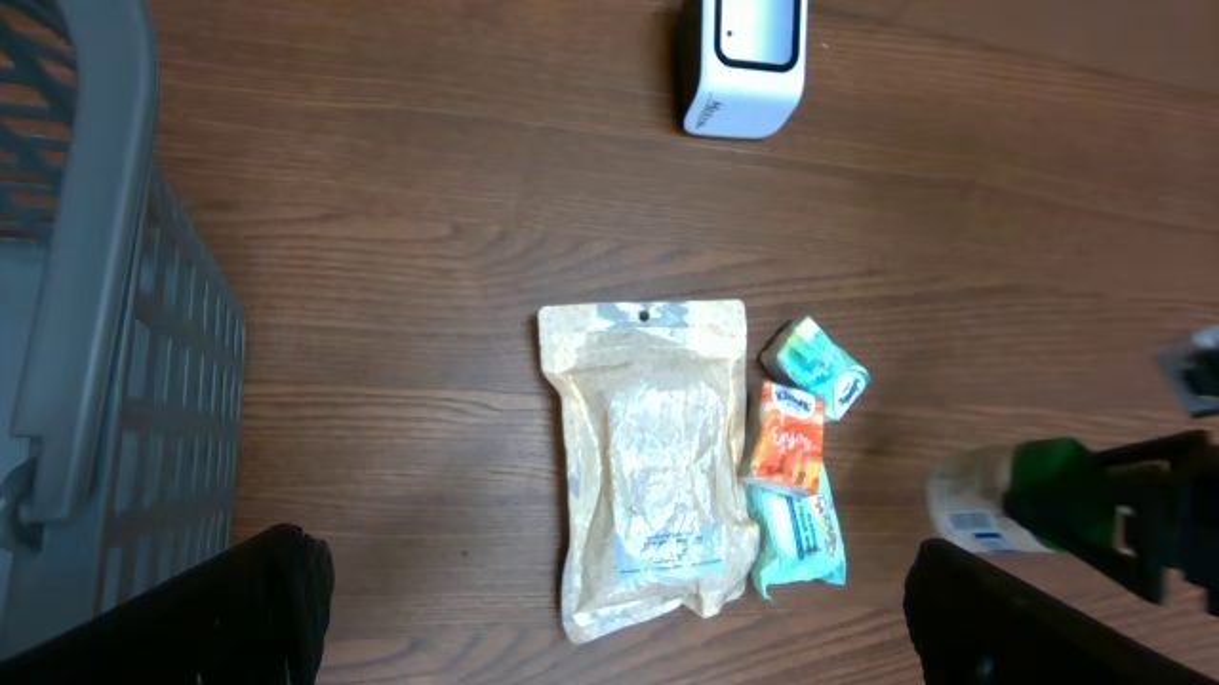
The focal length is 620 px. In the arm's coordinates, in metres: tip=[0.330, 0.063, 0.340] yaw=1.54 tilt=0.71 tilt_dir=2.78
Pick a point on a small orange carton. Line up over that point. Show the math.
Small orange carton: at (789, 459)
Spot straight below the gripper: (470, 491)
Offset right in the picture ≈ 0.216 m
Offset up in the picture ≈ 0.025 m
Picture right, in the arm's axes = (cos(yaw), sin(yaw)) = (cos(1.54), sin(1.54)) = (0.031, 1.000)
Picture up, in the arm's axes = (-sin(yaw), cos(yaw)) = (-1.000, 0.031)
Move = offset right × picture right + offset up × picture up = 0.216 × (0.031, 1.000) + 0.025 × (-1.000, 0.031) = (-0.018, 0.217) m
Goal = tip + move = (0.330, 0.063) + (-0.018, 0.217) = (0.312, 0.280) m
Distance to move = √((-0.018)² + 0.217²) = 0.218 m
Already lined up (within 0.02 m)? 0.218 ≥ 0.02, so no
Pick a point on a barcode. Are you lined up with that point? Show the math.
Barcode: at (962, 520)
Spot straight below the gripper: (470, 491)
Offset right in the picture ≈ 0.301 m
Offset up in the picture ≈ -0.014 m
Picture right, in the arm's axes = (cos(yaw), sin(yaw)) = (cos(1.54), sin(1.54)) = (0.031, 1.000)
Picture up, in the arm's axes = (-sin(yaw), cos(yaw)) = (-1.000, 0.031)
Move = offset right × picture right + offset up × picture up = 0.301 × (0.031, 1.000) + (-0.014) × (-1.000, 0.031) = (0.023, 0.301) m
Goal = tip + move = (0.330, 0.063) + (0.023, 0.301) = (0.353, 0.364) m
Distance to move = √(0.023² + 0.301²) = 0.302 m
Lined up (within 0.02 m)? 0.302 ≥ 0.02, so no
